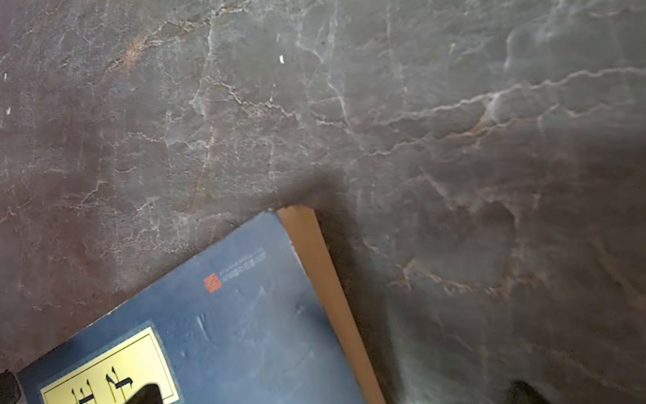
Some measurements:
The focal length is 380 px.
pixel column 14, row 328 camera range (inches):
10.0
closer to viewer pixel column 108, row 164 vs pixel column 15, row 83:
pixel column 108, row 164
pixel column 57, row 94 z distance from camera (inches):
10.0
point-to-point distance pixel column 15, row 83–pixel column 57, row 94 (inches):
2.5
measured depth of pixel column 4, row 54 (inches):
11.7
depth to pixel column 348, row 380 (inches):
4.9
